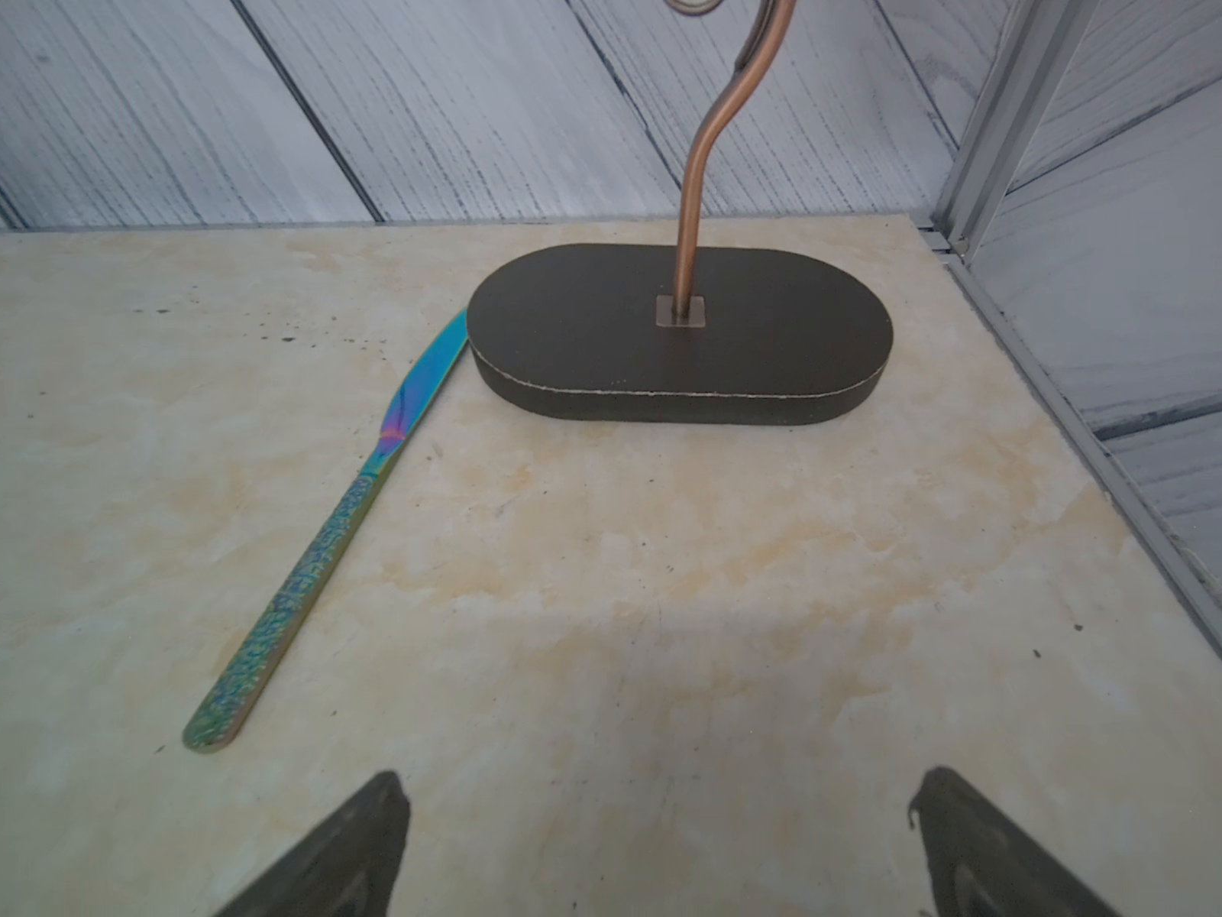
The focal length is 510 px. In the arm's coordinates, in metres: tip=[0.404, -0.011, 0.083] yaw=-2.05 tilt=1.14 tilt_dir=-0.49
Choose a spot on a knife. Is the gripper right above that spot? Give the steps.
Knife: pixel (324, 554)
Going straight down, the gripper lands at: (661, 834)
Gap right in the image: about -0.129 m
Gap up in the image: about 0.082 m
Image right, in the arm's axes = (cos(yaw), sin(yaw)) = (cos(-2.05), sin(-2.05)) = (-0.461, -0.887)
Image up, in the arm's axes = (-sin(yaw), cos(yaw)) = (0.887, -0.461)
Move = gap right * image right + gap up * image up = -0.129 * (-0.461, -0.887) + 0.082 * (0.887, -0.461) = (0.132, 0.077) m
Target = tip + move = (0.404, -0.011) + (0.132, 0.077) = (0.536, 0.066) m
Distance to move = sqrt(0.132^2 + 0.077^2) = 0.153 m
Lined up (within 0.02 m)? 0.153 >= 0.02, so no
